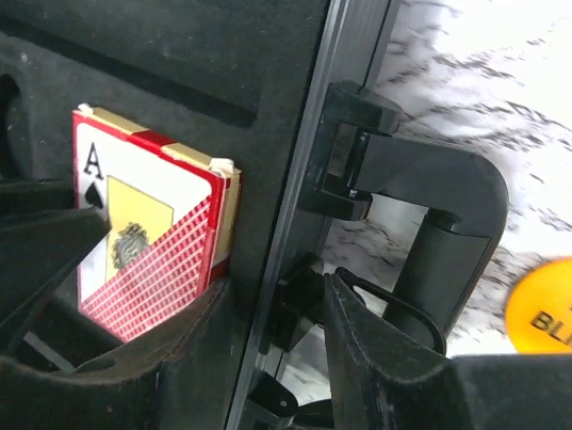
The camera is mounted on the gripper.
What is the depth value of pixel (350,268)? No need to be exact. About 0.18 metres from the camera.
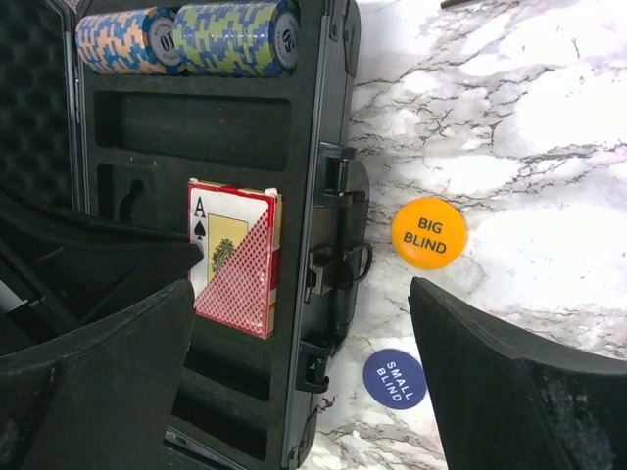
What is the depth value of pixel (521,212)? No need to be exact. About 0.24 metres from the camera.
